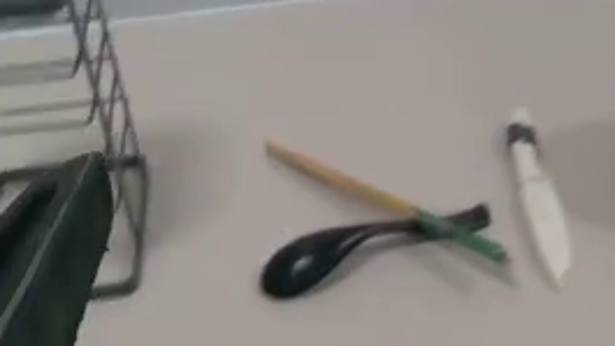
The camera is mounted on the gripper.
Depth reading at pixel 61,240 (m)?
0.105 m
Depth reading at pixel 240,61 (m)?
0.750 m
Depth reading at pixel 17,145 (m)?
0.617 m
Depth reading at pixel 244,121 (m)?
0.644 m
Depth reading at pixel 574,217 (m)?
0.519 m
